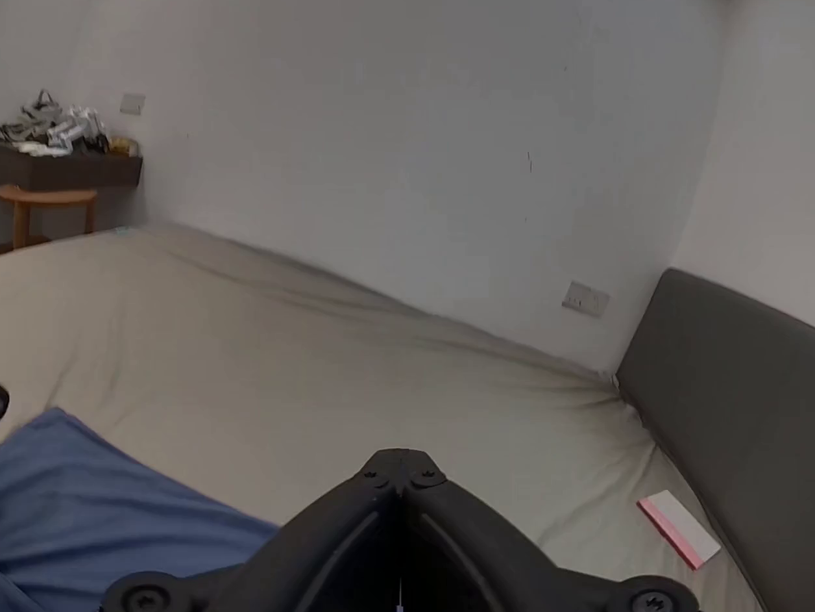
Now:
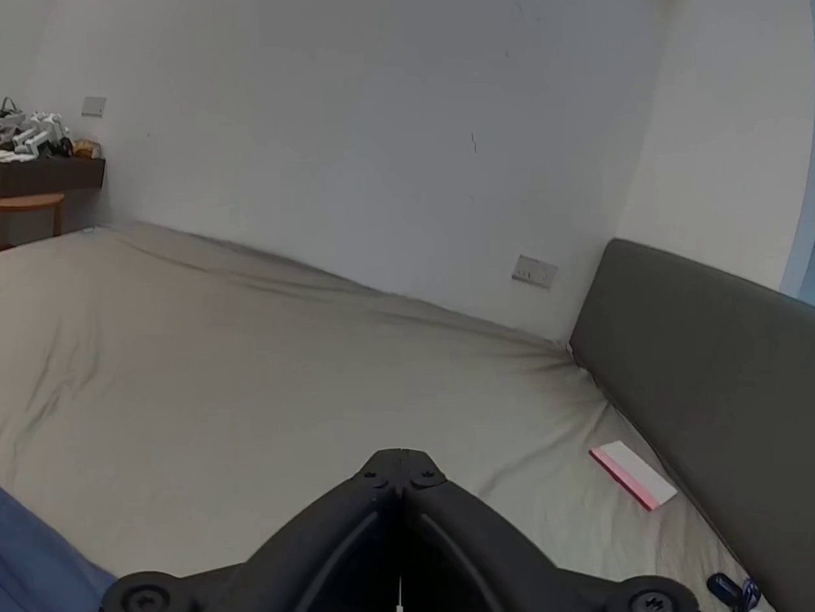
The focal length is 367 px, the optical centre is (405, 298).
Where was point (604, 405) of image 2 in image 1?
[651, 448]
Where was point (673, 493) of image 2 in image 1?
[716, 549]
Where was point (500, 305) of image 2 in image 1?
[547, 333]
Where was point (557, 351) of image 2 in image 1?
[604, 385]
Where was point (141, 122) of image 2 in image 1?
[181, 121]
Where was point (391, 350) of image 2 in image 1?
[435, 381]
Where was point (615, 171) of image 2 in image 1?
[672, 196]
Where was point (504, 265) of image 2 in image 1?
[554, 291]
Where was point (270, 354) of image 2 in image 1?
[306, 382]
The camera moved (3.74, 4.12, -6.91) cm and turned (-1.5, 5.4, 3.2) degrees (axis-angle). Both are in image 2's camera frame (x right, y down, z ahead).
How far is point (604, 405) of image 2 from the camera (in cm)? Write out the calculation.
Same point in image 1: (651, 448)
Lens distortion: too large to triangulate
Estimated depth ≈ 100.4 cm
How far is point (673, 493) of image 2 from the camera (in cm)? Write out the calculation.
Same point in image 1: (716, 549)
Lens distortion: too large to triangulate
Estimated depth ≈ 61.5 cm
